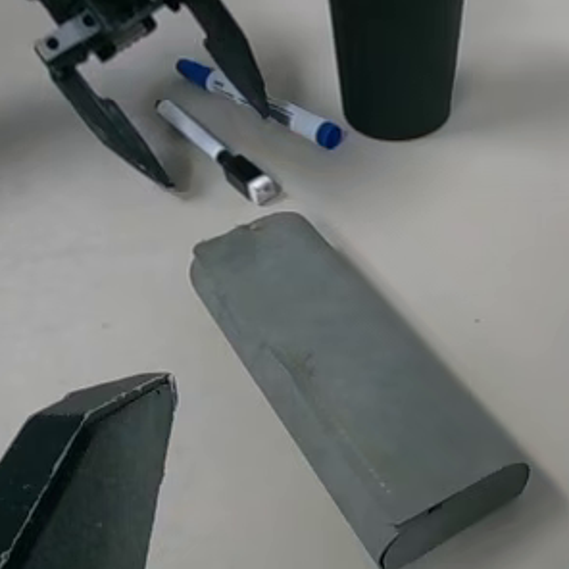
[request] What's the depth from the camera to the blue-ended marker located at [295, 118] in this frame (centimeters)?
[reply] I'd estimate 39.5 cm.
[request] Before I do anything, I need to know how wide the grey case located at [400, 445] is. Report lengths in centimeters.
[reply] Best guess: 5.9 cm.
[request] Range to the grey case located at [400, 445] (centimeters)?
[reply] It's roughly 25.0 cm from the lens.
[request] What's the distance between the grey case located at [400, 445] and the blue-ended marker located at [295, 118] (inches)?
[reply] They're about 8.3 in apart.
